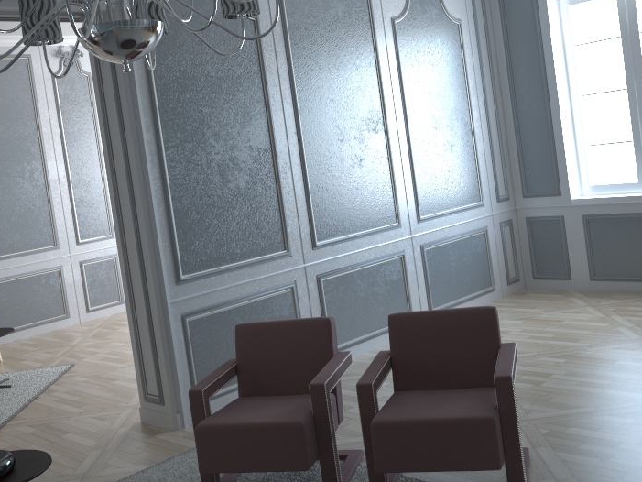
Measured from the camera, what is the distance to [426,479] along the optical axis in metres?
3.28

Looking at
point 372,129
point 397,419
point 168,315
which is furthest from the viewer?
point 372,129

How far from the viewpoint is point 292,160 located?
4883mm

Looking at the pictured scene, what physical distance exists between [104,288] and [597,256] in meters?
4.63

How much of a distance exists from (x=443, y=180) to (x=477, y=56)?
1.10 m

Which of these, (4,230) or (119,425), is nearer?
(119,425)

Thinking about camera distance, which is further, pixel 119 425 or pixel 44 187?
pixel 44 187

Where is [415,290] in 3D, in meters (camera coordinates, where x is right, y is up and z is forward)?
(0.65, -0.34, 5.66)

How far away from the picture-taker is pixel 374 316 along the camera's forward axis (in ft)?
17.6

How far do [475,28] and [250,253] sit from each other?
283 cm

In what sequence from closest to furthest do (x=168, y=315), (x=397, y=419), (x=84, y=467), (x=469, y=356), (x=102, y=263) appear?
(x=397, y=419) < (x=469, y=356) < (x=84, y=467) < (x=168, y=315) < (x=102, y=263)

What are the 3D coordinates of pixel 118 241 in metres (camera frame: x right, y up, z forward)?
(-1.09, 0.00, 4.40)

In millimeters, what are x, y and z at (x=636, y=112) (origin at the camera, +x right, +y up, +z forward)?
(2308, 939, 5868)

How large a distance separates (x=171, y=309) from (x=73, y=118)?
4.18 m

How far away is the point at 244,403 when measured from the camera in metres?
3.42

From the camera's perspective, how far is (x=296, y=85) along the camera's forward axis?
4.91 m

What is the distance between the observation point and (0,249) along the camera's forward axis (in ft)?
24.0

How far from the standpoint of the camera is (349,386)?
4.65m

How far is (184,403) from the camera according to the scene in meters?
4.34

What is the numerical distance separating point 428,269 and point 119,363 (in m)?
2.33

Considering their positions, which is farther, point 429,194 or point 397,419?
point 429,194

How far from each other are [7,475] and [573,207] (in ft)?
15.2

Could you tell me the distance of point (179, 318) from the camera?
4.31 m
